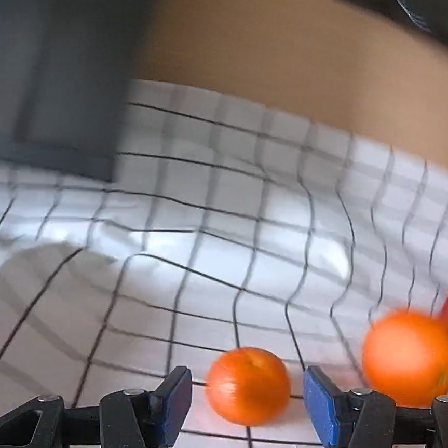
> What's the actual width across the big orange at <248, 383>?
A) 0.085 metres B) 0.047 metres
B) 0.047 metres
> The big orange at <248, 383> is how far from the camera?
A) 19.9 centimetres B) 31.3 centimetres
A) 19.9 centimetres
